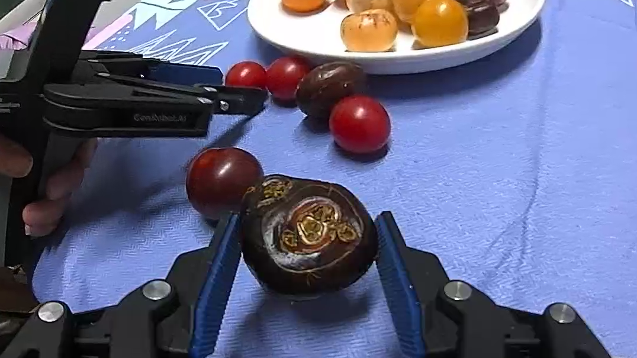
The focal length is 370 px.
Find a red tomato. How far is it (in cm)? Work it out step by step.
Pixel: (359, 122)
Opposite edges: (329, 124), (390, 124)
Size in pixels = 390 - 329 = 61 px
Actual size ≈ 3.2 cm
Depth = focal length * actual size / size in pixels = 370 * 3.2 / 61 = 19.4 cm
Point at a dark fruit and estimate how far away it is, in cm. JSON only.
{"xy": [221, 176], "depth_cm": 17.1}
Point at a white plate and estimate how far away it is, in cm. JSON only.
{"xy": [312, 36], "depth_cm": 29.2}
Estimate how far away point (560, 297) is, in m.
0.113
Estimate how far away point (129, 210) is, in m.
0.210
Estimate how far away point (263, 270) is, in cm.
10.3
